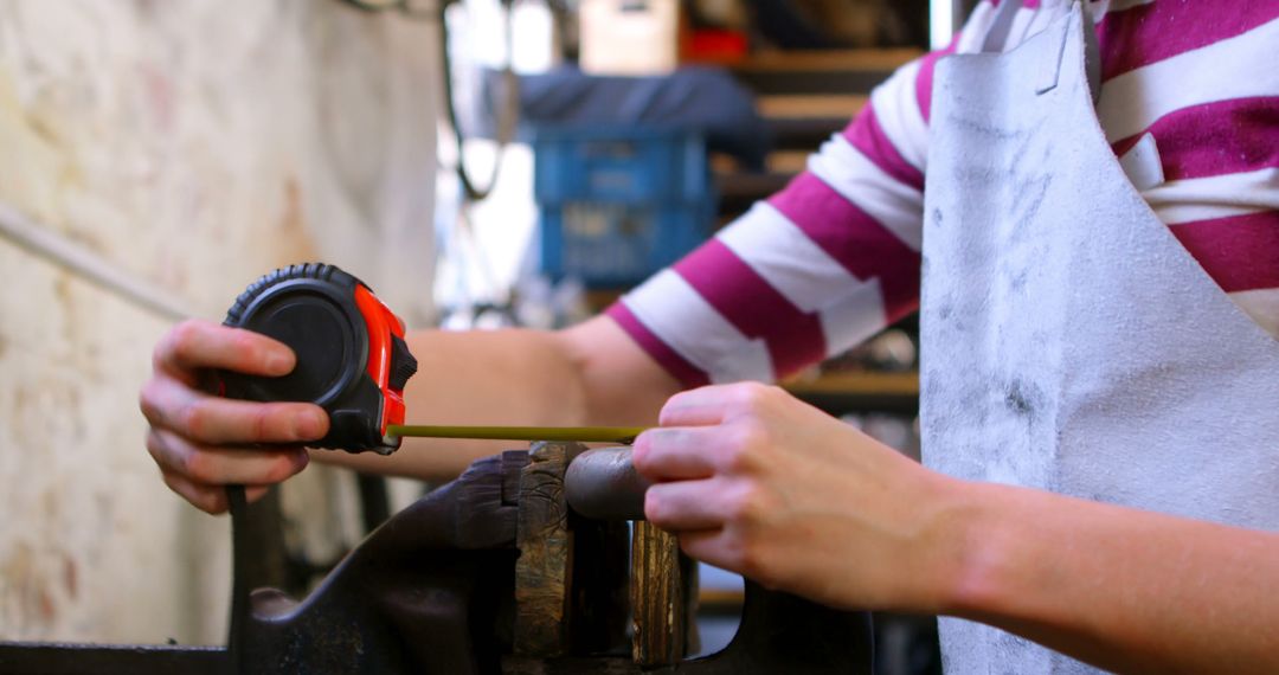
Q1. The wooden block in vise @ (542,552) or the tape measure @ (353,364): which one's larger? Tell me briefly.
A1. The tape measure, at its longest.

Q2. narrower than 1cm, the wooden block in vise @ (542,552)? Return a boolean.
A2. false

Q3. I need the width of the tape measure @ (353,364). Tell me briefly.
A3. That'd be about 6.9cm.

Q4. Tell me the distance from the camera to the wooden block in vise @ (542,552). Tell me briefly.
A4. I'd estimate 79.6cm.

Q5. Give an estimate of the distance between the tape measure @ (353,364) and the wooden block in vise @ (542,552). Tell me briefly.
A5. I get 11.9cm.

